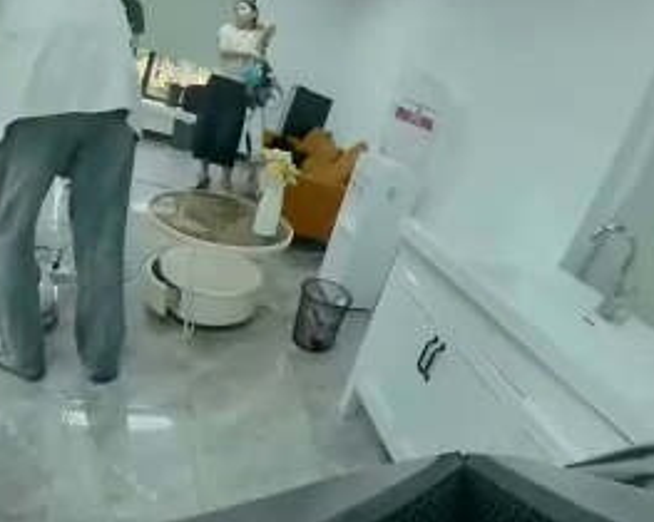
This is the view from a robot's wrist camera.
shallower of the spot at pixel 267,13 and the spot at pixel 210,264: The spot at pixel 210,264
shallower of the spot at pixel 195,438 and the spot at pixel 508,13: The spot at pixel 195,438
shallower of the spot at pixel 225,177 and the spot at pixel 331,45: The spot at pixel 225,177
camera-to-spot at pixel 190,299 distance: 1.61 metres
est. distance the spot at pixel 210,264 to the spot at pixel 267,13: 3.69 metres
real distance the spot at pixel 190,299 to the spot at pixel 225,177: 1.89 metres
